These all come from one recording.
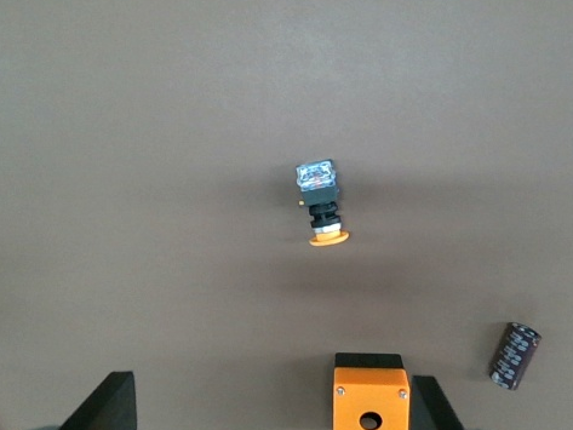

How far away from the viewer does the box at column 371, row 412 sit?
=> 45.3 cm
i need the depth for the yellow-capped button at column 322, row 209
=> 44.6 cm
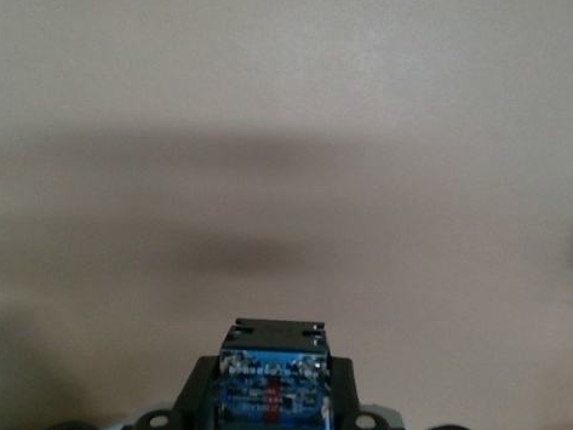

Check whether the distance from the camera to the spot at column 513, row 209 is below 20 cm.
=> nope
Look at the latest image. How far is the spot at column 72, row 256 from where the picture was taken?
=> 42.6 cm
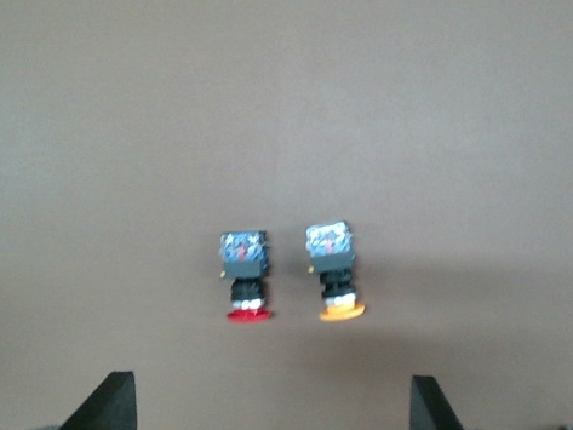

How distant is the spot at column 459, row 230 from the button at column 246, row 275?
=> 18.5 cm
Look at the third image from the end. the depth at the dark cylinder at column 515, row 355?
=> 45.5 cm
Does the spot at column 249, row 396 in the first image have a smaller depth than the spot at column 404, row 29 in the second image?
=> nope
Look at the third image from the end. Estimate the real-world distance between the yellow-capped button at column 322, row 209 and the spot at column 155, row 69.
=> 21.2 cm
